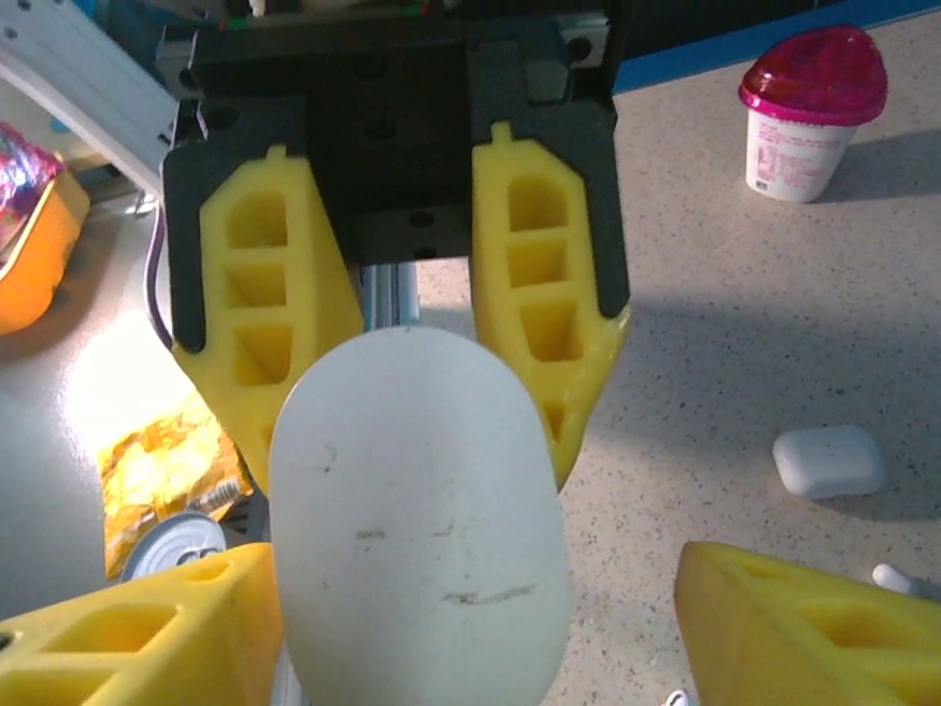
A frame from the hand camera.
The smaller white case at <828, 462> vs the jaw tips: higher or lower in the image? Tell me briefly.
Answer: In the image, the smaller white case at <828, 462> appears higher than the jaw tips.
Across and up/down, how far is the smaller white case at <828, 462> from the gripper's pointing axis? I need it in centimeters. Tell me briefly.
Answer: Go 21.6 cm right and 14.0 cm down.
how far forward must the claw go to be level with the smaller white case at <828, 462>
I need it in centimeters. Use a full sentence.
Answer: In the gripper's forward direction, the gap from the tips to the smaller white case at <828, 462> measures 22.0 cm.
